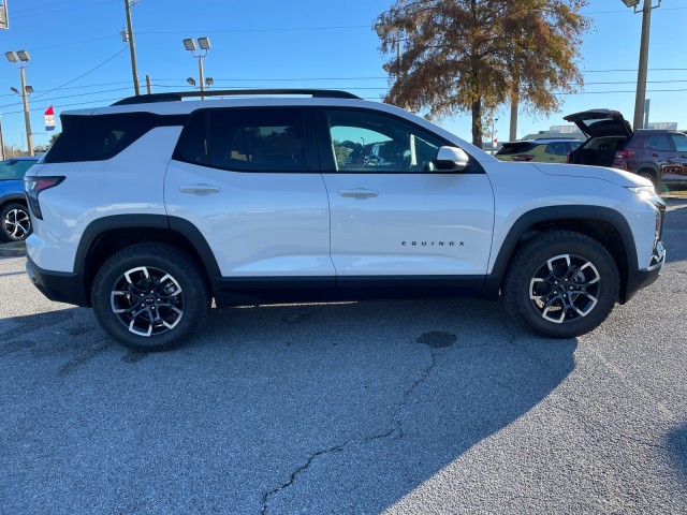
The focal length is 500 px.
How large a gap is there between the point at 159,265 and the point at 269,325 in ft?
3.91

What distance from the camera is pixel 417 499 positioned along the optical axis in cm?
224

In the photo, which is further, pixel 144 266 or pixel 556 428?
pixel 144 266

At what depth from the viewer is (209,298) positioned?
400cm

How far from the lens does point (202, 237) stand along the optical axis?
3.71 m

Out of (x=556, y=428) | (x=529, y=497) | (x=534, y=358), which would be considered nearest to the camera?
(x=529, y=497)

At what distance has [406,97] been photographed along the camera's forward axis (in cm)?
1736

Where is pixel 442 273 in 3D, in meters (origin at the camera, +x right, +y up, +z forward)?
(0.76, -0.12, 3.82)

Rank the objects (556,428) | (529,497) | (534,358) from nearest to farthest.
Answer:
(529,497), (556,428), (534,358)

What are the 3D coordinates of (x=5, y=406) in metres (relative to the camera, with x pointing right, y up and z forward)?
(-2.15, -0.95, 3.17)

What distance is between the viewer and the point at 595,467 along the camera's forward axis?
242 centimetres

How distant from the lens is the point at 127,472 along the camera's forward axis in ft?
8.11

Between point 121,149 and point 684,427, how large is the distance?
4094 mm

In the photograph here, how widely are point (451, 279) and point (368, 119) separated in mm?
1400

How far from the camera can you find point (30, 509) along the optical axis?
87.7 inches

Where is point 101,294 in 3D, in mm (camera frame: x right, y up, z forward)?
(-1846, -282, 3797)

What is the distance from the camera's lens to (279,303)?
3.94 m

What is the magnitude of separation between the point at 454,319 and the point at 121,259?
2.87 m

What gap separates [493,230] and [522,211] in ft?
0.83

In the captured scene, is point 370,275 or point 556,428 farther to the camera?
point 370,275

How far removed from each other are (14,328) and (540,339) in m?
4.68

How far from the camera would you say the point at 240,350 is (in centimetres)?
398

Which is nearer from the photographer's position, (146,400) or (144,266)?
(146,400)
